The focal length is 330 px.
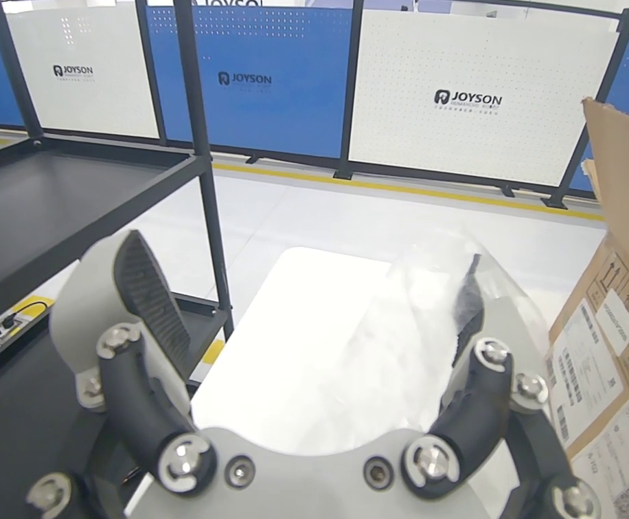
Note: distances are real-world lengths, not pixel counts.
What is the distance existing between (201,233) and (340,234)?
0.728m

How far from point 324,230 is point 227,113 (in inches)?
50.35

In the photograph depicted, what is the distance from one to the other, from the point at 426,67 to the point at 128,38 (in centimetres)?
205.0

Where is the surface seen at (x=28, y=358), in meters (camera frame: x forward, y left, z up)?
(0.612, 0.556, -0.194)

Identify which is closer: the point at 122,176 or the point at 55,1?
the point at 122,176

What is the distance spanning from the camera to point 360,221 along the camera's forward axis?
1883 millimetres

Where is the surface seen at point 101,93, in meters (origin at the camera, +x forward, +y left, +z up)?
(2.393, 1.656, 1.284)

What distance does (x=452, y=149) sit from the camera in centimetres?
219.4

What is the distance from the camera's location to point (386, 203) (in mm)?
2109

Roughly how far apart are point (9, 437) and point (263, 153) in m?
2.263

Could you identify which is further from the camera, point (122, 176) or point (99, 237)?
point (122, 176)

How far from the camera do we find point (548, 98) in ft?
6.245

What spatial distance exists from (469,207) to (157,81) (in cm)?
236.3

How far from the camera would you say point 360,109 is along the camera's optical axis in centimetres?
216.0

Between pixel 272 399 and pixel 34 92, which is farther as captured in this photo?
pixel 34 92

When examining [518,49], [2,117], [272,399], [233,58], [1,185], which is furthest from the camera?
[2,117]

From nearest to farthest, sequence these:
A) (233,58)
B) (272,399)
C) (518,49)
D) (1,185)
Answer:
(272,399)
(1,185)
(518,49)
(233,58)

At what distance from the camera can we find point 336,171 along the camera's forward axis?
243.4 centimetres

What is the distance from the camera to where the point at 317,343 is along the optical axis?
14.40 inches

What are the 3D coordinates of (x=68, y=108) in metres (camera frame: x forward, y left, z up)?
(2.506, 2.020, 1.233)

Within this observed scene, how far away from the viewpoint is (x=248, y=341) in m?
0.363

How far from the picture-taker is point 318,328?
383 millimetres

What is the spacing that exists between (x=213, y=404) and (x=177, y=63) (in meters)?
2.570
